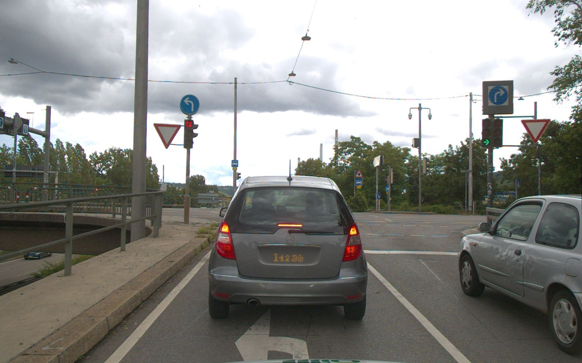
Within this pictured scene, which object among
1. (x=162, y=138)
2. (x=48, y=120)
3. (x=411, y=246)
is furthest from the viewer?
(x=48, y=120)

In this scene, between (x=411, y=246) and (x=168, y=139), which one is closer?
(x=411, y=246)

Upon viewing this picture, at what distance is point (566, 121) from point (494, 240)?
12.9m

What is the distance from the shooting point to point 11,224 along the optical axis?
17.2 m

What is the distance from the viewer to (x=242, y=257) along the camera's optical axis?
4.94 m

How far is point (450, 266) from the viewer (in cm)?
916

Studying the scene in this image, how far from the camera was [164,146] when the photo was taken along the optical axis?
14.6 metres

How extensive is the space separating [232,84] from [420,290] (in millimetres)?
41421

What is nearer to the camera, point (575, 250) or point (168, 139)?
point (575, 250)

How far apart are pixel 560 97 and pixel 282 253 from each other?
62.7 ft

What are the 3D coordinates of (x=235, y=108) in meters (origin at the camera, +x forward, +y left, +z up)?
(46.46, 5.72, 6.38)

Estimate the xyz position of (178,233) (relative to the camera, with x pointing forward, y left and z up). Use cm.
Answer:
(1250, 299, -134)

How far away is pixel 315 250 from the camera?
5058 mm

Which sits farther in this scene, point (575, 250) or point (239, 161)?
point (239, 161)

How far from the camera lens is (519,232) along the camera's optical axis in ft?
19.0

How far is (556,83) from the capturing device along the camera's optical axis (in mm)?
20281

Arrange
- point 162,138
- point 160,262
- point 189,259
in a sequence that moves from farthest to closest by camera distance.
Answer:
point 162,138 → point 189,259 → point 160,262

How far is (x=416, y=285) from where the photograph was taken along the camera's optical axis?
7509 mm

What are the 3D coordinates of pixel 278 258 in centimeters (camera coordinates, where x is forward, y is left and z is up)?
(505, 18, -79)

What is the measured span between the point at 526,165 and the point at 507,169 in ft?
15.0

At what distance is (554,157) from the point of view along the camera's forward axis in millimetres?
15029

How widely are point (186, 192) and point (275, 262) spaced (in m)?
34.4

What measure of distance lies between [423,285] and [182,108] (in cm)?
1017
